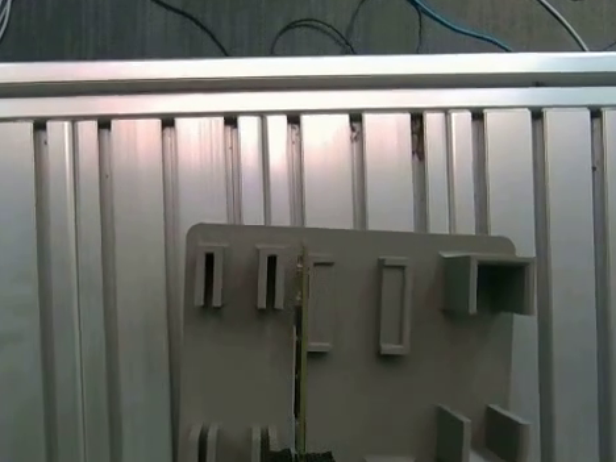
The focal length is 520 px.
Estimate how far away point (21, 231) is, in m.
0.323
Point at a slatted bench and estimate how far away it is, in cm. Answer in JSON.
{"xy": [3, 345], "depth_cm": 32.2}
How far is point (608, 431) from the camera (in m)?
0.337
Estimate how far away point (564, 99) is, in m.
0.335
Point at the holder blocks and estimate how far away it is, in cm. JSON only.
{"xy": [392, 308], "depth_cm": 31.5}
